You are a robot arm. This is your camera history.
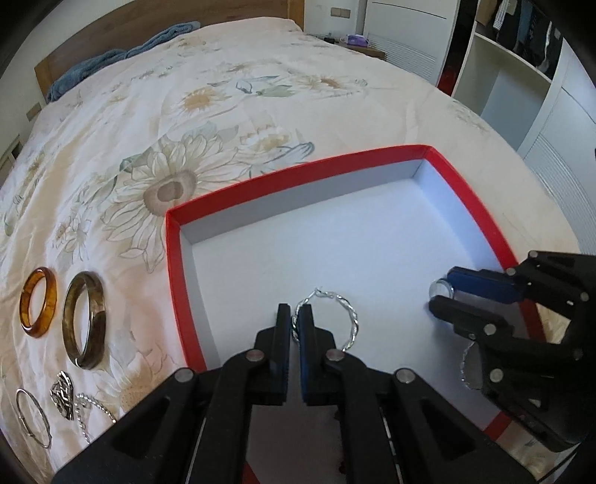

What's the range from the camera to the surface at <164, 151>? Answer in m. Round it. 0.19 m.
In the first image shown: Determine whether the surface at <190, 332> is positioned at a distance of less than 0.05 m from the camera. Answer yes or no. No.
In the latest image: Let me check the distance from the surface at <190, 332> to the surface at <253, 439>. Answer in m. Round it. 0.07 m.
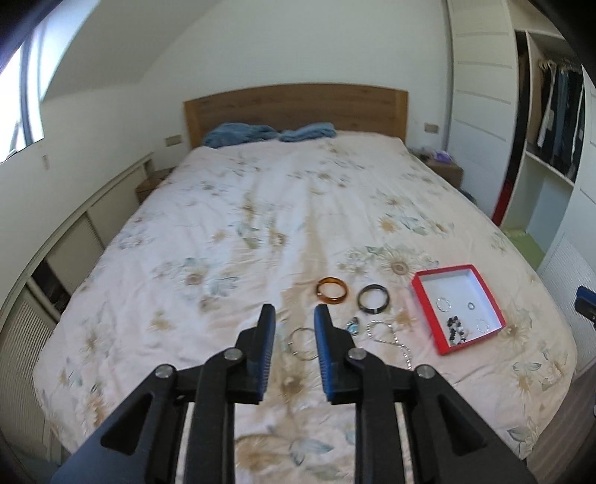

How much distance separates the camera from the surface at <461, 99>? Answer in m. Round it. 1.26 m.
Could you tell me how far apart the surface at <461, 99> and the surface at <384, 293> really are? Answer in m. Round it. 2.04 m.
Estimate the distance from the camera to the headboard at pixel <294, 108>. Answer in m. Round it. 1.54 m.
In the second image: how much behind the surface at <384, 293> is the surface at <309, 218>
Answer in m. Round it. 0.23 m.
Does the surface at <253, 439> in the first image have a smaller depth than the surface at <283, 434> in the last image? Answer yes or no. Yes.
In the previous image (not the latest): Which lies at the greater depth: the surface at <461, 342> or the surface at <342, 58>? The surface at <342, 58>.
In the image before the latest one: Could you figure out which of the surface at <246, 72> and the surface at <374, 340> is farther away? The surface at <246, 72>.
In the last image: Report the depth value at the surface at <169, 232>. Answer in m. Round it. 0.76 m.
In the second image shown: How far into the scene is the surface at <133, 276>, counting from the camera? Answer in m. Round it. 0.57 m.
